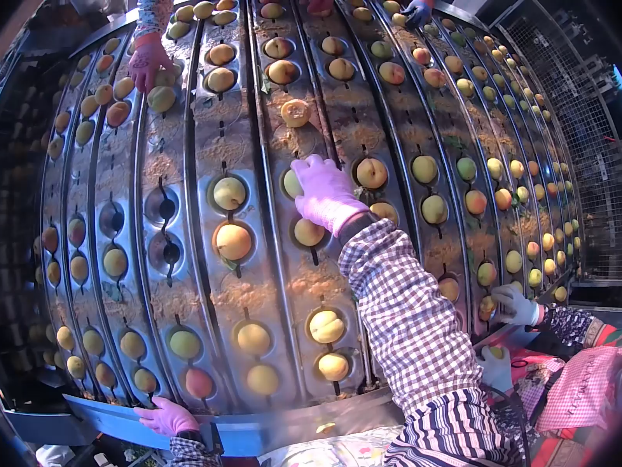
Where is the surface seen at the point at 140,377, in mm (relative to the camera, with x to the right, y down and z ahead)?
(-364, 314, 346)

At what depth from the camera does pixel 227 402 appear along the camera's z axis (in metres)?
0.383

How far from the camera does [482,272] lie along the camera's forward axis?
1.552 ft

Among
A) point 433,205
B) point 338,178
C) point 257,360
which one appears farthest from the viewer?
point 433,205

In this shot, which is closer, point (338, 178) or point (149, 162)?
point (338, 178)

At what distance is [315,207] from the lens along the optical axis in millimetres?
348

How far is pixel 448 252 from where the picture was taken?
467 millimetres

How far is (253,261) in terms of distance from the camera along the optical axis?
42.2 centimetres

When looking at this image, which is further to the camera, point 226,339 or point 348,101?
point 348,101

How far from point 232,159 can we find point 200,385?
0.453 metres

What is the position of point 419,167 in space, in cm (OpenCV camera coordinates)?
(23.5, -14.1, 46.3)

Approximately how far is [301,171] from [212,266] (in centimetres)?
23.5

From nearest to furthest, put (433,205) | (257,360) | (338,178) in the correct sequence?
(338,178) → (257,360) → (433,205)

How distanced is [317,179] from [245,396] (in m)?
0.436

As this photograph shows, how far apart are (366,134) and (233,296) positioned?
0.417 meters

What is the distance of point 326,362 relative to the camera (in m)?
0.404

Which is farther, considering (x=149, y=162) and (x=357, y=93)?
(x=357, y=93)

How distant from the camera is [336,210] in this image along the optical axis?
1.082 feet

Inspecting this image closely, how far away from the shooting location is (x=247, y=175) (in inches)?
16.92

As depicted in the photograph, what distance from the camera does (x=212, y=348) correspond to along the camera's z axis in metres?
0.396

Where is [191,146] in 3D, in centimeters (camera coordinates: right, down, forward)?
(-24.3, -17.7, 41.9)

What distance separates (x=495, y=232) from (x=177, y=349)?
31.22 inches

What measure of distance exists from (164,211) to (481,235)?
0.876 meters
